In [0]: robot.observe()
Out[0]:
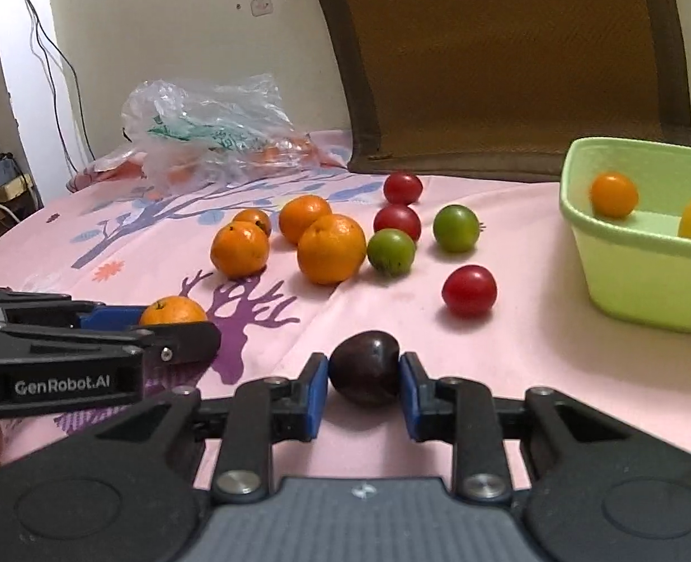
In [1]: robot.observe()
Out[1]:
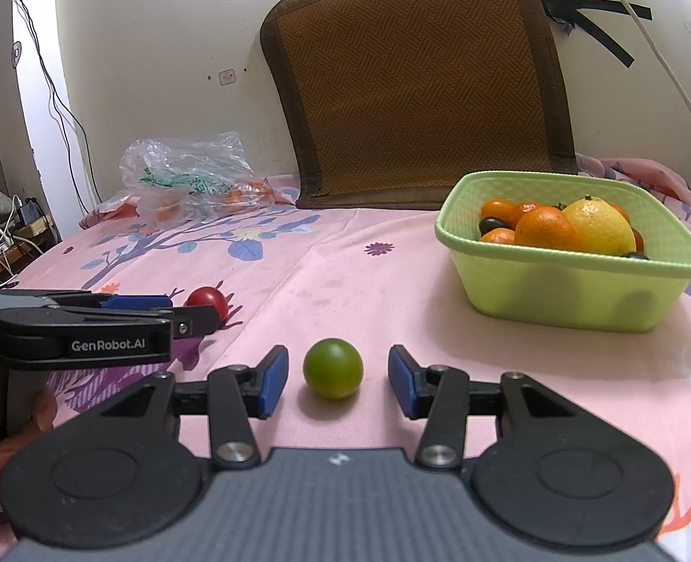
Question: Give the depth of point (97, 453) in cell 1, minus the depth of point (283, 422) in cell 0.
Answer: -4.9 cm

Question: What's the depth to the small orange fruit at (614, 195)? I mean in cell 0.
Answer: 23.5 cm

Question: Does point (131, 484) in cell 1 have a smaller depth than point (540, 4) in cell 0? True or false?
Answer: true

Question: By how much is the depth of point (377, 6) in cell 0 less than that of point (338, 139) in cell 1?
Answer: 7.6 cm

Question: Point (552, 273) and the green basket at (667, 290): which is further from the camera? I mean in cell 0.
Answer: point (552, 273)

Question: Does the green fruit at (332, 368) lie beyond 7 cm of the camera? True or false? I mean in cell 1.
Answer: true

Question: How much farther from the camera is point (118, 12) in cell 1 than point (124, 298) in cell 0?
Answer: 17.4 cm

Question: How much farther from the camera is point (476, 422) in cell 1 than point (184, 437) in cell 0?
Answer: 5.2 cm

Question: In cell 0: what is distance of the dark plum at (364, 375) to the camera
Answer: 13.4 cm

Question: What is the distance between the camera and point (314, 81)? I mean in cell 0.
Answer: 48.8 cm

